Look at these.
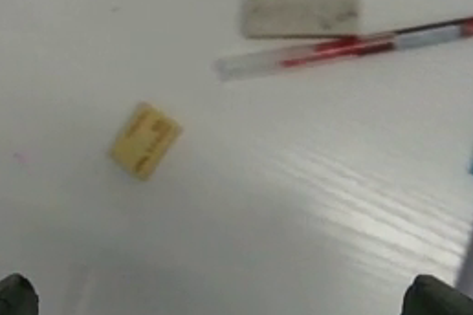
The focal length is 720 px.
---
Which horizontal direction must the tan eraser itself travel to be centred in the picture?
right
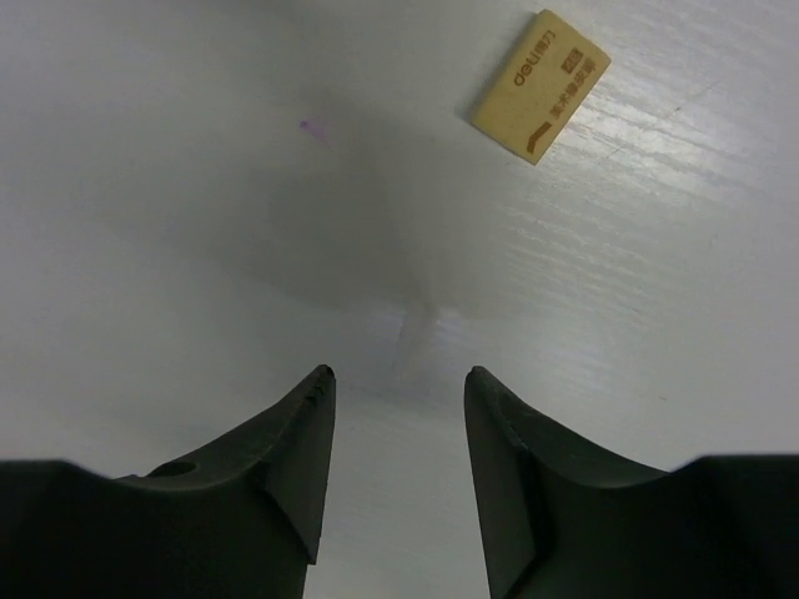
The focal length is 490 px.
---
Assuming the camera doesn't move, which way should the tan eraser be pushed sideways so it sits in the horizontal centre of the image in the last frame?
left
